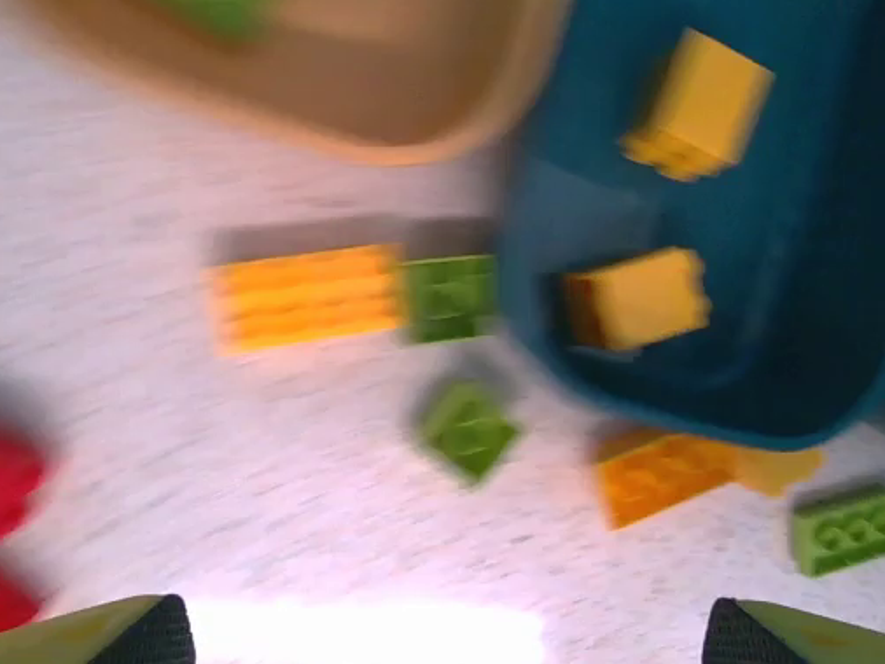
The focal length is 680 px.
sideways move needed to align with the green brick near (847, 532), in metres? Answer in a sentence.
Laterally, the green brick near (847, 532) lies away from the gripper tips by 0.195 m to the right.
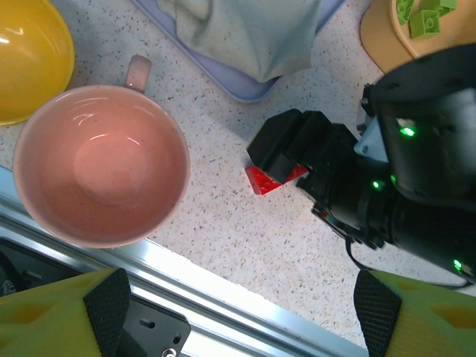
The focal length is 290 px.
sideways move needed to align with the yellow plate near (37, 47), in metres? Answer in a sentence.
Laterally, the yellow plate near (37, 47) lies away from the gripper tips by 0.180 m to the left.
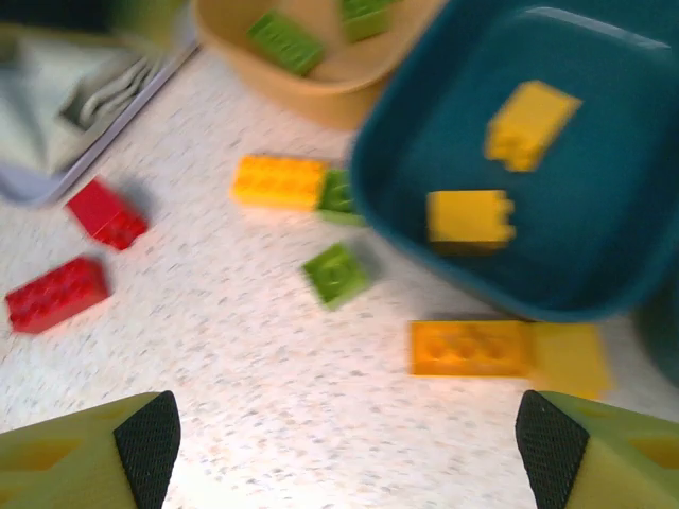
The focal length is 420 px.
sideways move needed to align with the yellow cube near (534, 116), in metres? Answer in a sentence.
Laterally, the yellow cube near (534, 116) lies away from the gripper tips by 0.115 m to the right.
